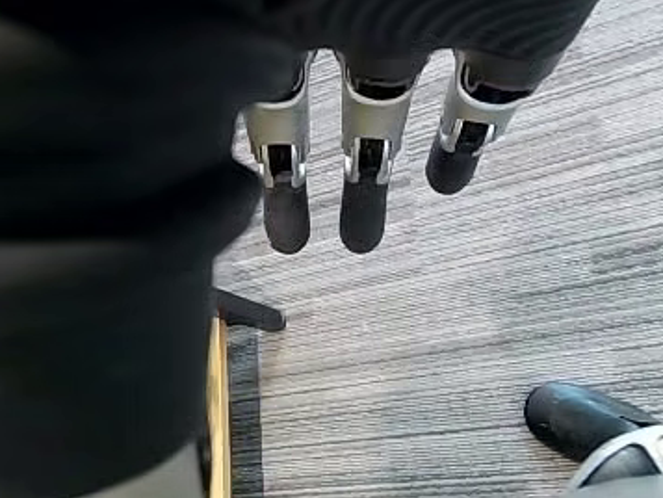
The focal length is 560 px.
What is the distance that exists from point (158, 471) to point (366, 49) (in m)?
0.063

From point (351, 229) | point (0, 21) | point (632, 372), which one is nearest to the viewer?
point (0, 21)

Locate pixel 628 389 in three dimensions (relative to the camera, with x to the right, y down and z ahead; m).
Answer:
(0.273, 0.129, 0.510)

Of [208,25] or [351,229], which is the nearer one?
[208,25]

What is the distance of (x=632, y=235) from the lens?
539 millimetres

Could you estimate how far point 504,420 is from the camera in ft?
1.811

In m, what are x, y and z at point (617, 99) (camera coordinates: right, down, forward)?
(0.294, -0.154, 0.576)

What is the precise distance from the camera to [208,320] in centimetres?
6.4

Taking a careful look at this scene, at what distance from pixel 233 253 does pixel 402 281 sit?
245 mm

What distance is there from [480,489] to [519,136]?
0.372 metres

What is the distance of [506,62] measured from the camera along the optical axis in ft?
0.341

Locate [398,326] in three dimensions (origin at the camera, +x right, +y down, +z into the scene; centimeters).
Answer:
(7.5, 8.6, 62.5)

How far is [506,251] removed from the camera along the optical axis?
59.1 centimetres

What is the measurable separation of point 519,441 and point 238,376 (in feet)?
1.122

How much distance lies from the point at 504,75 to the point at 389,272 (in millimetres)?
537

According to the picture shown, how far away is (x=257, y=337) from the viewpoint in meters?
0.705

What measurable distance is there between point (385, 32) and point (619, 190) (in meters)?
0.552

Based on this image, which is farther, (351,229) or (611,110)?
(611,110)

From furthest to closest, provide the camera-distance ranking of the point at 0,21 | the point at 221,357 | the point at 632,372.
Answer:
the point at 221,357, the point at 632,372, the point at 0,21

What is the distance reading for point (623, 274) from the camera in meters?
0.535

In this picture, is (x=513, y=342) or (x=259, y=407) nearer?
(x=513, y=342)

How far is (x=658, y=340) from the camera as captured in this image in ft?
1.667

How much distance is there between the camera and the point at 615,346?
52.3 centimetres
